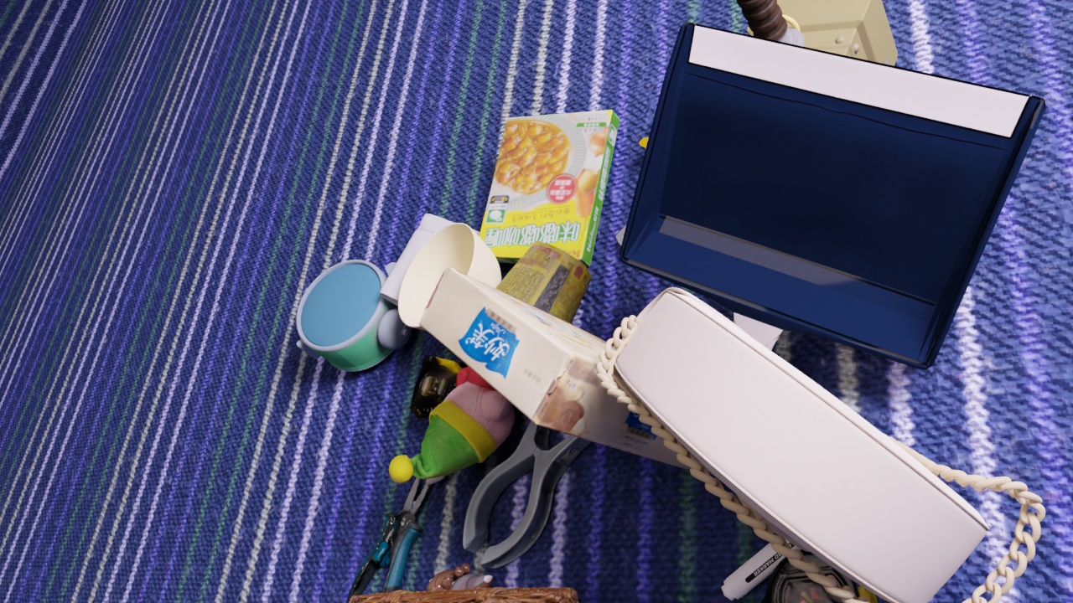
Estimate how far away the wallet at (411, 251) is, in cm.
86.8
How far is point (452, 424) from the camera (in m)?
0.676
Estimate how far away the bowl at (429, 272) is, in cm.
79.7
